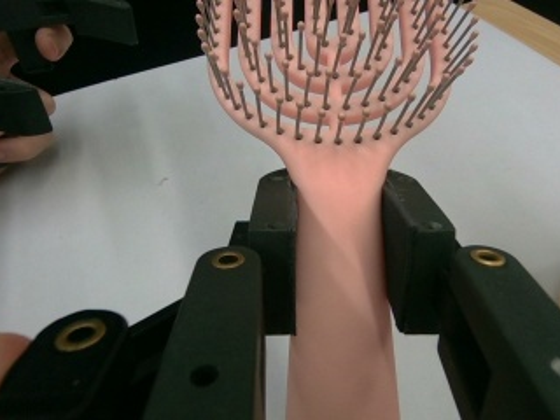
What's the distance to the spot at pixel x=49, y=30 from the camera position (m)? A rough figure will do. The range from the camera to the spot at pixel x=49, y=30 is 0.23 meters.
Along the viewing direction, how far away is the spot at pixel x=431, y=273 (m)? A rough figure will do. The spot at pixel x=431, y=273 is at a depth of 0.08 meters.
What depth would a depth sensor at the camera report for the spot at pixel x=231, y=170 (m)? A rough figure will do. From where the picture was taken, the spot at pixel x=231, y=170 is about 0.28 meters away.
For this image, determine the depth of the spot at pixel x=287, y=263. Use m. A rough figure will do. The spot at pixel x=287, y=263 is at a depth of 0.08 meters.
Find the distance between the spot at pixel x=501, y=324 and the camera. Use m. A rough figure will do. From the viewpoint of this photo, the spot at pixel x=501, y=324 is 0.05 meters away.
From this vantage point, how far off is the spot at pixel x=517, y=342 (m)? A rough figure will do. The distance between the camera and the spot at pixel x=517, y=342 comes out to 0.05 meters.
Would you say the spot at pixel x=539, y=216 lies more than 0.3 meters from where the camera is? Nope
